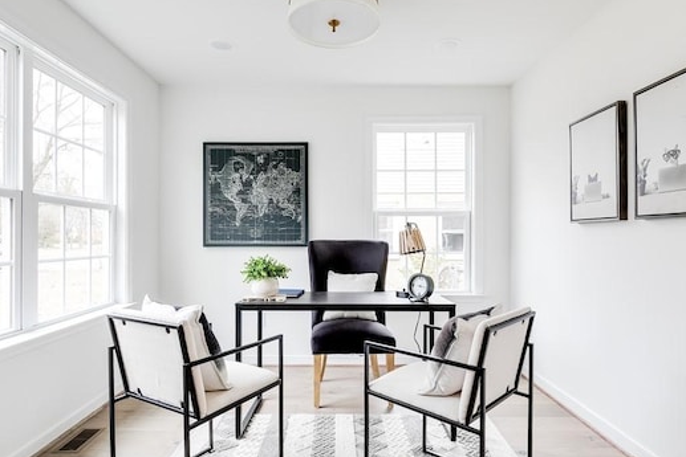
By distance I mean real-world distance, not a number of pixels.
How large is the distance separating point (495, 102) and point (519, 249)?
133 cm

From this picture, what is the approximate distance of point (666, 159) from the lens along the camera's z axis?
6.54 feet

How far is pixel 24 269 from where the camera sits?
85.4 inches

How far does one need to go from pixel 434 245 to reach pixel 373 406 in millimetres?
1602

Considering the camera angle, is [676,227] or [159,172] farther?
[159,172]

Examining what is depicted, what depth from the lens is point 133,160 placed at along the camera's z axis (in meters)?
3.30

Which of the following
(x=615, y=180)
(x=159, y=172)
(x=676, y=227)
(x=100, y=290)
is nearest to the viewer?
(x=676, y=227)

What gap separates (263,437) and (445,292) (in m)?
2.11

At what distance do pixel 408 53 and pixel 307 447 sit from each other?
2.65 metres

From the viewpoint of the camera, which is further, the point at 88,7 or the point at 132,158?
the point at 132,158

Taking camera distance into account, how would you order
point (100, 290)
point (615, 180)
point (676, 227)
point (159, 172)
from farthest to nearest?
1. point (159, 172)
2. point (100, 290)
3. point (615, 180)
4. point (676, 227)

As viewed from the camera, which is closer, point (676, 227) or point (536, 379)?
point (676, 227)

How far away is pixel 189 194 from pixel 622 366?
342 centimetres

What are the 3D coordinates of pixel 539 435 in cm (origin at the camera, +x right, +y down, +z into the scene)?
(114, 121, 248)

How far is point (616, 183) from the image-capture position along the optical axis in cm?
236

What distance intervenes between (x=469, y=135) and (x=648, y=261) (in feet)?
6.70

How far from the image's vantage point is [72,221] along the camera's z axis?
2.69 m

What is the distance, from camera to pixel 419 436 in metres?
2.38

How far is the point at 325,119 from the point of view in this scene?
3.82 meters

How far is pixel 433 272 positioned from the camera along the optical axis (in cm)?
389

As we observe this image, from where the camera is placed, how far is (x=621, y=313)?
2.35m

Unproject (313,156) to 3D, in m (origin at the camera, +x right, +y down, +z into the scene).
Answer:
(-0.26, -0.64, 3.81)

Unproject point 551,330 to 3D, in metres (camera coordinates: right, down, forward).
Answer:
(1.52, 0.75, 3.12)
